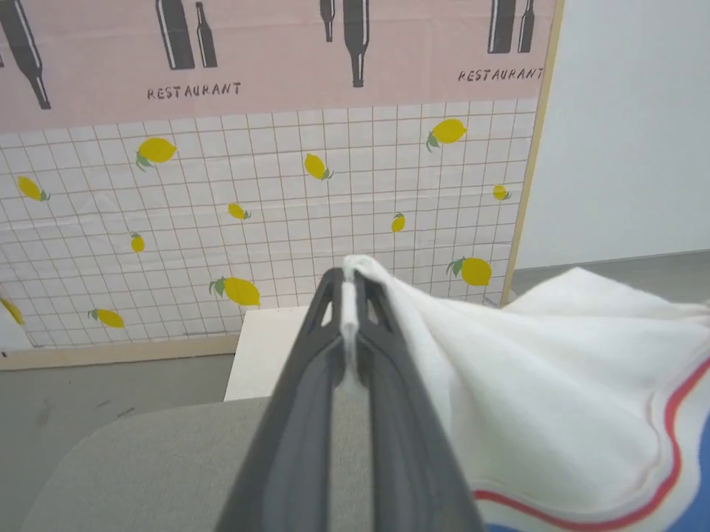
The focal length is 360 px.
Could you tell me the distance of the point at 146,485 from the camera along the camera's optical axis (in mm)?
315

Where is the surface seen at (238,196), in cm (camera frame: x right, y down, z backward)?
(-22.7, -13.6, -68.9)

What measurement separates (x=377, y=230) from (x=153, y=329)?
568 millimetres

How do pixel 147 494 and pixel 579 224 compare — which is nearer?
pixel 147 494

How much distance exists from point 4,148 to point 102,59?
9.99 inches

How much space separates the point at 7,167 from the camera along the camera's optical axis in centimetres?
60.0

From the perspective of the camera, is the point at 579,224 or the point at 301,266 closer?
the point at 301,266

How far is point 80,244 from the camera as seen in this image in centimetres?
69.8

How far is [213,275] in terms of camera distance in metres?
0.77

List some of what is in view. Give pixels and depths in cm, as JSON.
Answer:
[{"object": "white box", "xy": [262, 347], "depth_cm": 73.2}, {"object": "lemon-patterned grid panel", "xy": [306, 222], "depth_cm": 73.7}]

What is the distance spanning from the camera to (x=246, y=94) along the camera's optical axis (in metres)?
0.60

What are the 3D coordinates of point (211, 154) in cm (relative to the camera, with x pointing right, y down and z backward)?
(-26.2, -20.5, -64.3)

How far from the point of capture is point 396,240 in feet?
2.57

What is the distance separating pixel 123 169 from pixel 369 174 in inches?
18.03

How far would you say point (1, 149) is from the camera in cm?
58.3

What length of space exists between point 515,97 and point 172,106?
0.61 m

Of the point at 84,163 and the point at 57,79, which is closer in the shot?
the point at 57,79

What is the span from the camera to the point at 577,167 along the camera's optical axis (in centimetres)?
90.9
